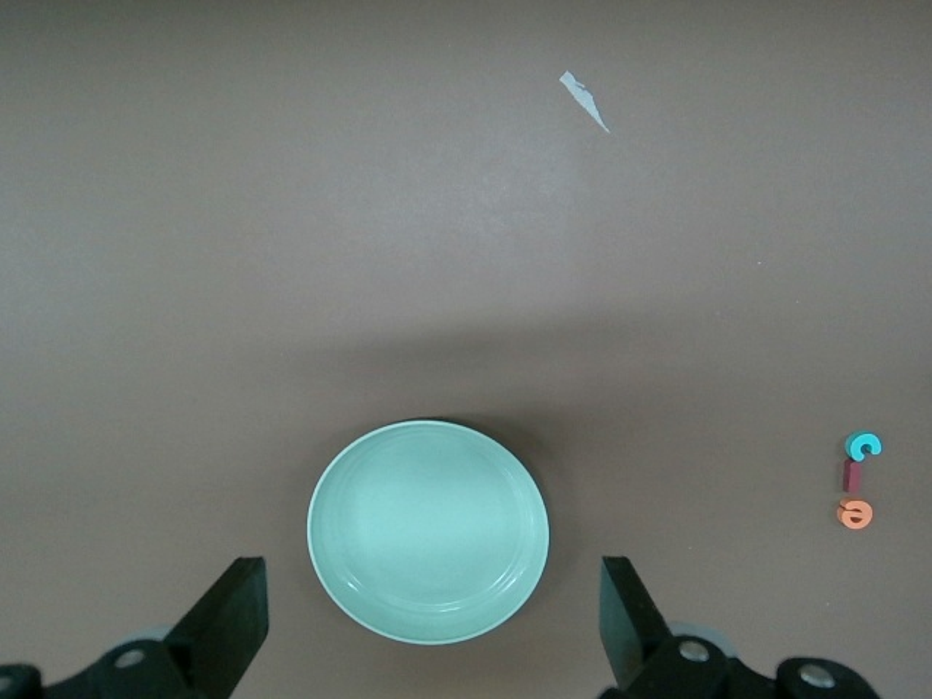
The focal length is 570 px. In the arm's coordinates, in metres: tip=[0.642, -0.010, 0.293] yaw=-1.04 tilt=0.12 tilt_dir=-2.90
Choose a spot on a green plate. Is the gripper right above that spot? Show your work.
Green plate: pixel (428, 535)
Spot straight below the gripper: (469, 360)
Error right in the picture ~ -0.038 m
Error up in the picture ~ -0.149 m
Picture right, in the arm's axes = (cos(yaw), sin(yaw)) = (cos(-1.04), sin(-1.04)) = (0.506, -0.862)
Picture up, in the arm's axes = (-sin(yaw), cos(yaw)) = (0.862, 0.506)
Move = error right * picture right + error up * picture up = -0.038 * (0.506, -0.862) + (-0.149) * (0.862, 0.506) = (-0.148, -0.043) m
Target = tip + move = (0.642, -0.010) + (-0.148, -0.043) = (0.494, -0.053) m
Length of the move = sqrt((-0.148)**2 + (-0.043)**2) = 0.154 m
Lined up (within 0.02 m)? 0.154 >= 0.02, so no
